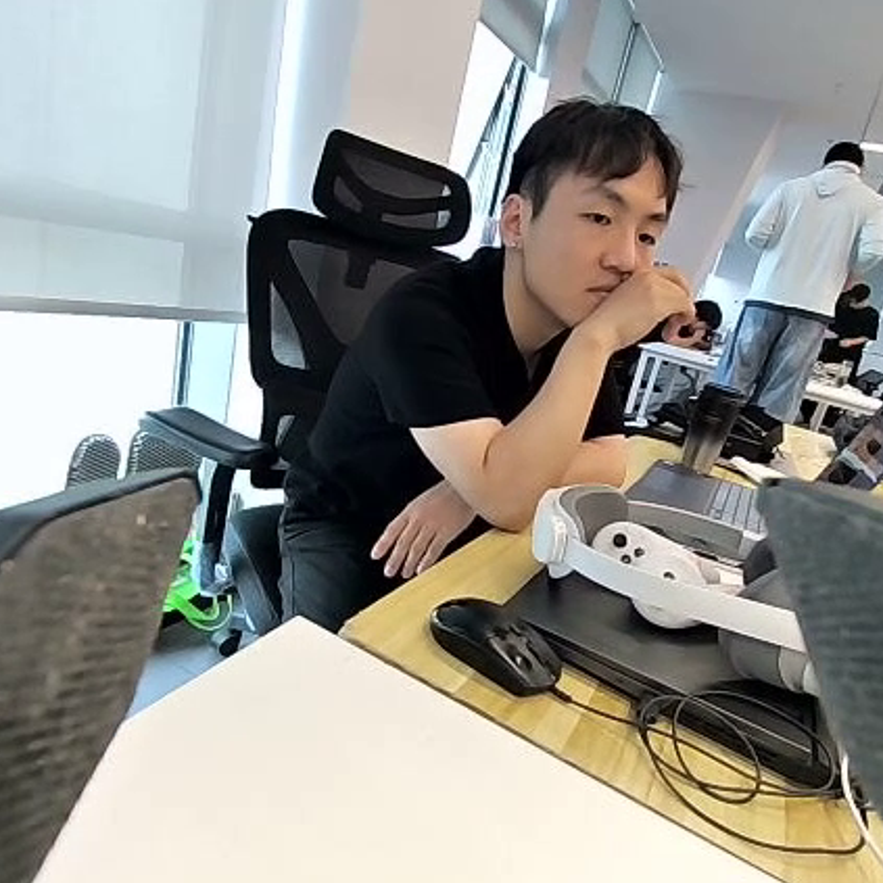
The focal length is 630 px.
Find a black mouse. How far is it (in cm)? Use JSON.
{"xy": [491, 639], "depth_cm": 46.1}
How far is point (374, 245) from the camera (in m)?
1.194
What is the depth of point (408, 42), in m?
1.313
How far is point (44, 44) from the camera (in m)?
1.005
